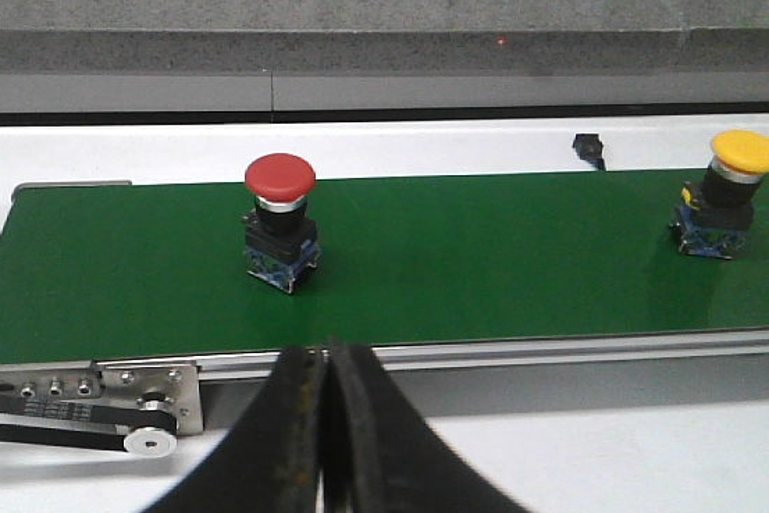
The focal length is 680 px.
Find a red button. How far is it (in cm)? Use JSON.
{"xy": [278, 177], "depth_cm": 35.9}
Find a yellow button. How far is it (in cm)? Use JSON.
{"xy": [743, 149], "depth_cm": 39.3}
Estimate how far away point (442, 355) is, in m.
0.38
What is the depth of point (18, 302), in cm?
38.9
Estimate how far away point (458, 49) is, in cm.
61.5
